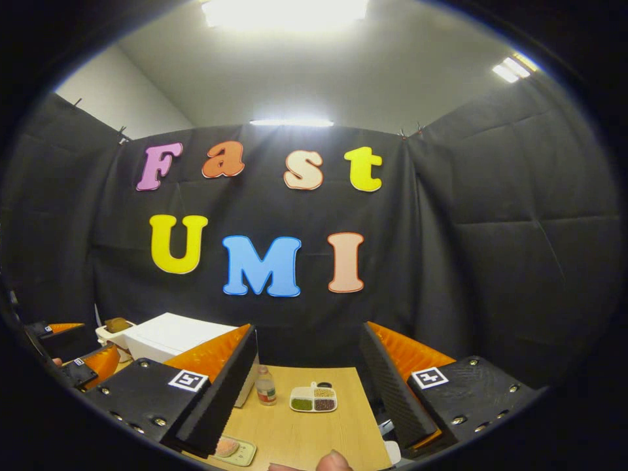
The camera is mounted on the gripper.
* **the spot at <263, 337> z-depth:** 787 millimetres
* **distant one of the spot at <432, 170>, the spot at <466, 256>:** the spot at <432, 170>
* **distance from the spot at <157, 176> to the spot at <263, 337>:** 1053 millimetres
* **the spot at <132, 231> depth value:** 768 millimetres
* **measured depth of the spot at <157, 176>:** 836 millimetres
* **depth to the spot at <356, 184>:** 959 millimetres
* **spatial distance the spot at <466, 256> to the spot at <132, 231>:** 1494 millimetres
